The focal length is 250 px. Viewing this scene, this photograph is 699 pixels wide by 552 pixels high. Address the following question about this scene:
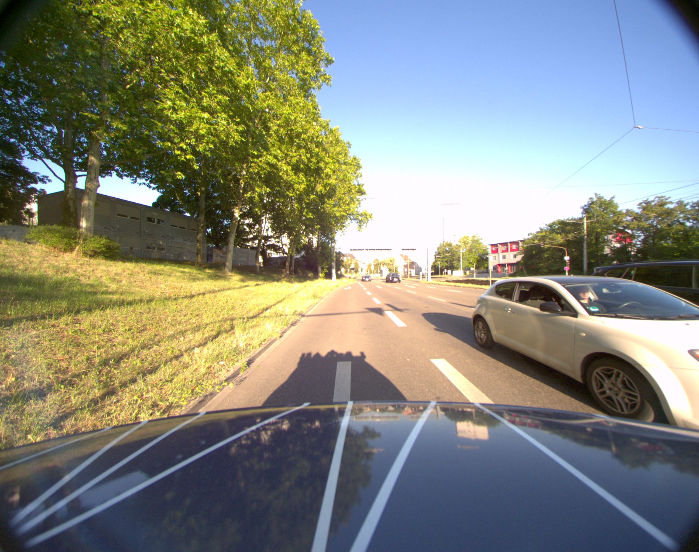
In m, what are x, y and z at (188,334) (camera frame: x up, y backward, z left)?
(-1.40, -6.20, 4.09)

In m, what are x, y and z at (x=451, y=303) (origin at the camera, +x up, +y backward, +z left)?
(-1.32, -13.19, -5.40)

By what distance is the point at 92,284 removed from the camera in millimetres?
8062

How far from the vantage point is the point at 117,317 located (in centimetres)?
614

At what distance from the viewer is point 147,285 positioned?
10.3m

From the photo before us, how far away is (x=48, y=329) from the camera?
478 cm

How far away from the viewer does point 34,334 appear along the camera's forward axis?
14.8ft

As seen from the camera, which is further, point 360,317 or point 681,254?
point 681,254

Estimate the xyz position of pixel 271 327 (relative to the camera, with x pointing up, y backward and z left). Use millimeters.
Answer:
(-1439, -7217, 2332)

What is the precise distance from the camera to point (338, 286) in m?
29.7

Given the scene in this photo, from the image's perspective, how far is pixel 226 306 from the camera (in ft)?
33.3

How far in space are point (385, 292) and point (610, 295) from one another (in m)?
17.9

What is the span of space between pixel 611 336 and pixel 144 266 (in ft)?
57.3

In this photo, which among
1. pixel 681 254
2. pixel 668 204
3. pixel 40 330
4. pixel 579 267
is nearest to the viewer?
pixel 40 330

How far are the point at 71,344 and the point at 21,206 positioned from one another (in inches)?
1074

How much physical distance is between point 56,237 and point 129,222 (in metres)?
17.8

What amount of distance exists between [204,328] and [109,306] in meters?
2.51

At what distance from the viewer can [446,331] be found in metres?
6.96

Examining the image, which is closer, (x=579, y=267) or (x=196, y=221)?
(x=196, y=221)

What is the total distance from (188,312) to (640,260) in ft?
202

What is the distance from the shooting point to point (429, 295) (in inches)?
689

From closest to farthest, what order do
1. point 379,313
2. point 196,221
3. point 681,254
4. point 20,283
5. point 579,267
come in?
point 20,283 → point 379,313 → point 196,221 → point 681,254 → point 579,267
